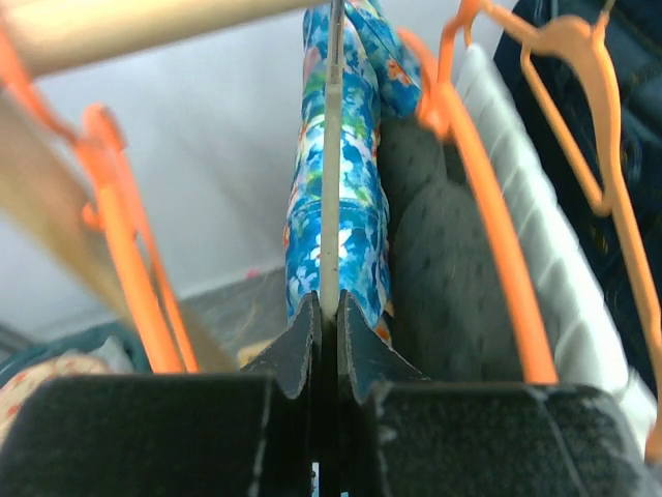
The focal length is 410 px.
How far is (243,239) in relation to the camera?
69.1 cm

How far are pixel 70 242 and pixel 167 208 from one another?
41.3 centimetres

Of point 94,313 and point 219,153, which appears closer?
point 219,153

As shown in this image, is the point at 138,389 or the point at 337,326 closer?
the point at 138,389

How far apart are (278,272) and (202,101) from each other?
0.35 metres

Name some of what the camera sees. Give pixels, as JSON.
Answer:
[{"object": "thin hanger rod", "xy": [330, 155]}]

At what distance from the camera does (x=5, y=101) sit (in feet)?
0.57

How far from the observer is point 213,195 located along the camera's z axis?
598 millimetres

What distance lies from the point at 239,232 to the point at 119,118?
25.7cm

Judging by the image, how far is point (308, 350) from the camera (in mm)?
90

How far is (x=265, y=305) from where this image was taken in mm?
712

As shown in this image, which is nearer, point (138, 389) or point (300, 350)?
point (138, 389)

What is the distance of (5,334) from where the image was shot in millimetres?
660

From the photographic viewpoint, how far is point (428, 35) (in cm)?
50.7

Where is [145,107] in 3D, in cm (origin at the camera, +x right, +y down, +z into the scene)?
(-22.3, -16.6, 46.7)

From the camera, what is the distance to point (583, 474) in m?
0.03

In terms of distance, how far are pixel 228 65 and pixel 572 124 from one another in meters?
0.36

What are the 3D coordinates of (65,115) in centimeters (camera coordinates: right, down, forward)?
(-30.3, -15.0, 44.7)
